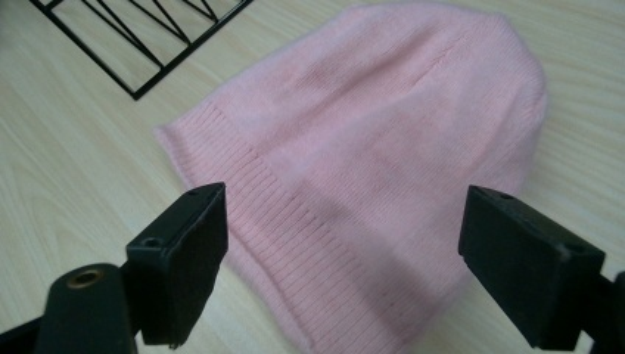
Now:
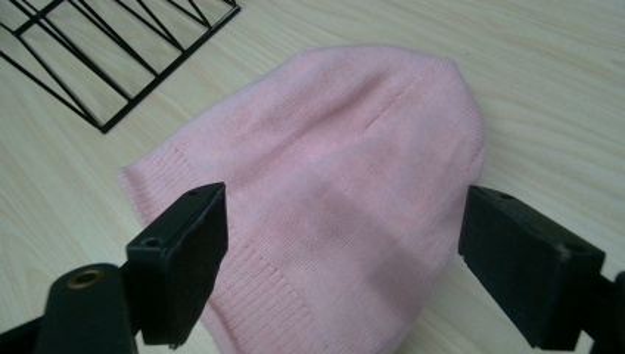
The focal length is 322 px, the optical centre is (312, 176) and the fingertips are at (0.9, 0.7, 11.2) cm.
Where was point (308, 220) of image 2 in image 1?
[358, 171]
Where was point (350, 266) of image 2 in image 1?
[402, 217]
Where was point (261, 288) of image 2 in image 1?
[307, 242]
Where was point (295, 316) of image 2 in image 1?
[346, 268]
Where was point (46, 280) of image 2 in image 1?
[76, 243]
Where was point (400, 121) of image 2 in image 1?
[450, 75]
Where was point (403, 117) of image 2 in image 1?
[453, 71]
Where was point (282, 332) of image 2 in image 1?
[333, 284]
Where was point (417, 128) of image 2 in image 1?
[470, 80]
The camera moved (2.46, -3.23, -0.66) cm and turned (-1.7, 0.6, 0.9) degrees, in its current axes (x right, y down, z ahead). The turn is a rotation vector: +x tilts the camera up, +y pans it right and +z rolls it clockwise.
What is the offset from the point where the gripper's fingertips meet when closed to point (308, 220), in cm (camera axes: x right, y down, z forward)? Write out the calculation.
Match in image 1: (358, 171)
Lens distortion: small
Without the rotation = (358, 171) rotated by (1.7, -0.6, -0.9) degrees = (354, 161)
Shift in y = 161 - 220 = -59 px
Pixels from centre = 161 - 176 = -15 px
Depth = (focal length · move down - pixels from centre · move ahead) / shift = (322 · (-3.23) - (-15) · (-0.66)) / (-59) = (-1040.06 - 9.9) / (-59) = -1049.96 / (-59) = 17.8 cm
Right of the camera = (x - centre x) · depth / focal length = (308 - 312) · 17.8 / 322 = -0.2 cm
Down from the camera = (y - centre y) · depth / focal length = (220 - 176) · 17.8 / 322 = 2.4 cm
Offset = (right, down, depth) - fingertips = (-0.2, 2.4, 17.8) - (0.9, 0.7, 11.2) = (-1.1, 1.7, 6.6) cm
Between the fingers? no
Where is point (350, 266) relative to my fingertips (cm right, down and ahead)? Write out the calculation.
Match in image 1: (402, 217)
Lens distortion: small
Without the rotation = (402, 217) rotated by (1.7, -0.6, -0.9) degrees = (399, 206)
Shift in y = 206 - 266 = -60 px
Pixels from centre = 206 - 176 = 30 px
Depth = (focal length · move down - pixels from centre · move ahead) / shift = (322 · (-3.23) - 30 · (-0.66)) / (-60) = (-1040.06 - (-19.8)) / (-60) = -1020.26 / (-60) = 17.0 cm
Right of the camera = (x - centre x) · depth / focal length = (350 - 312) · 17.0 / 322 = 2.0 cm
Down from the camera = (y - centre y) · depth / focal length = (266 - 176) · 17.0 / 322 = 4.8 cm
Offset = (right, down, depth) - fingertips = (2.0, 4.8, 17.0) - (0.9, 0.7, 11.2) = (1.1, 4.1, 5.8) cm
Between the fingers? no
